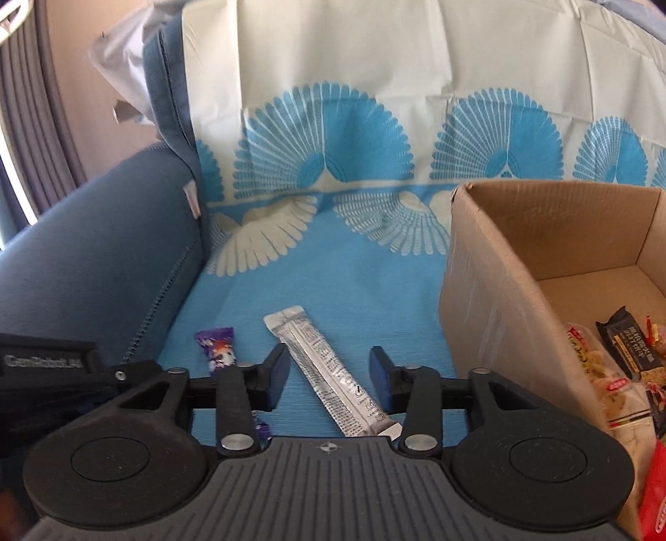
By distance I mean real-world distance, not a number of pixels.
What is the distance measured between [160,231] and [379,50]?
398mm

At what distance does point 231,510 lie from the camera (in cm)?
3.8

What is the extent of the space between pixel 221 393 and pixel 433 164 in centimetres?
44.2

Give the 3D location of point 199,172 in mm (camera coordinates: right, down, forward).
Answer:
(-201, -165, 431)

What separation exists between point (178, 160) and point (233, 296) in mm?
238

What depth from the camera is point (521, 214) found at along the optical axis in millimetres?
216

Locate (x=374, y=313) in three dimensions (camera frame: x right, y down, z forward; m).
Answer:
(0.043, 0.034, 0.297)

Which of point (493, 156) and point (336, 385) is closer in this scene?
point (336, 385)

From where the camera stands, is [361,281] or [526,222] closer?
[526,222]

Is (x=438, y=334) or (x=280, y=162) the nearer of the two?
(x=438, y=334)

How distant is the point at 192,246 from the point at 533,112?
1.919 feet

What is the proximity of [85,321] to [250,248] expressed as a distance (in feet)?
0.798

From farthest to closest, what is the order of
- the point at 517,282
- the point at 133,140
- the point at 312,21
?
the point at 133,140 > the point at 312,21 > the point at 517,282

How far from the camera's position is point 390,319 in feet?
0.946

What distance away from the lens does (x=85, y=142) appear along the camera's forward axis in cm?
59.0

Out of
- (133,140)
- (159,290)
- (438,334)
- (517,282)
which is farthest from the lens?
(133,140)

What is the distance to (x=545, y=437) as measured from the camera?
49 mm

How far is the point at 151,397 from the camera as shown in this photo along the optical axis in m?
0.075

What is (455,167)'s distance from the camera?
0.432 m

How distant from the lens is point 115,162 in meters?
0.634

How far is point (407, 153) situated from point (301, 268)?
0.233 metres

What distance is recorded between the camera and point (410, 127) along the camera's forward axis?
16.12 inches

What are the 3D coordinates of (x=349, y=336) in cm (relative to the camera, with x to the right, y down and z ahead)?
(1.8, 5.2, 28.0)
